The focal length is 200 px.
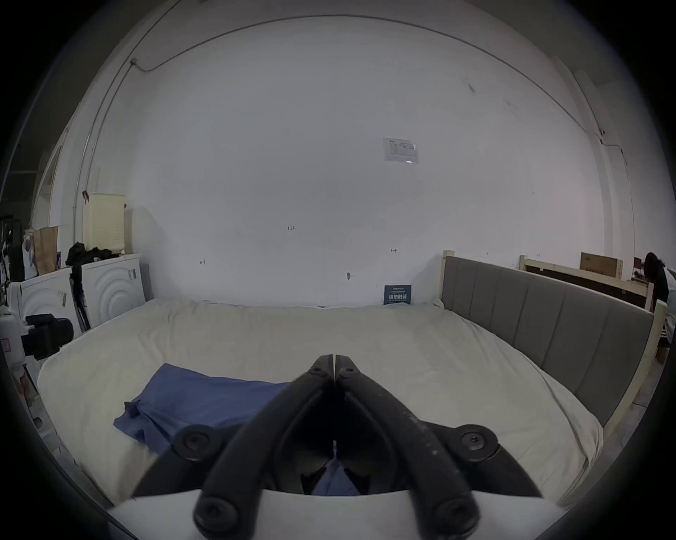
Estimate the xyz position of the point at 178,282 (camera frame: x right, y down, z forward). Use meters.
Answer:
(-1.180, 0.090, 1.168)

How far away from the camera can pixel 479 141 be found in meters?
1.040

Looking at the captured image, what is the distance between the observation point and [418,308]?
106.3 cm

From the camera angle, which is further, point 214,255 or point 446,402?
point 214,255

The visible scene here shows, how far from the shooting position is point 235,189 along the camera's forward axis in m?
1.083

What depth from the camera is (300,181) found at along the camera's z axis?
1091 mm

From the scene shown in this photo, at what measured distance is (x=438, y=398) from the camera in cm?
40.5

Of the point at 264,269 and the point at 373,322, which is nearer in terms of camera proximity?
the point at 373,322

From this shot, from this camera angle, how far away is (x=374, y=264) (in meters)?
1.177

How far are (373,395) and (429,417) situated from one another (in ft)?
1.485

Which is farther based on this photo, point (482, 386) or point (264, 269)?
point (264, 269)

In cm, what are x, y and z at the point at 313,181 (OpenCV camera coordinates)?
(-14.7, -52.5, 109.2)

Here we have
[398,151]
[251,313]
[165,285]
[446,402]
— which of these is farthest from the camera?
[165,285]

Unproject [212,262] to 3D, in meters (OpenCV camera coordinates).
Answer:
(-0.826, -0.054, 1.151)

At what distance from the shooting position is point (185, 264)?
1149 millimetres

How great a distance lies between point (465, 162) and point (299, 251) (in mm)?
1283

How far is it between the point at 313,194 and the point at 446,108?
1201 millimetres

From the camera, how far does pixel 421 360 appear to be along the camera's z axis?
22.75 inches

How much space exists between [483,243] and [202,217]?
1.935m

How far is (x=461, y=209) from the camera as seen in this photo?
1130 mm

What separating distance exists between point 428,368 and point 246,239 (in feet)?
3.768

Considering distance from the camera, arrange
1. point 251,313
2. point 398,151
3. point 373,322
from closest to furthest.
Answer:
point 373,322 < point 251,313 < point 398,151

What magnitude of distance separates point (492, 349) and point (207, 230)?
5.276ft
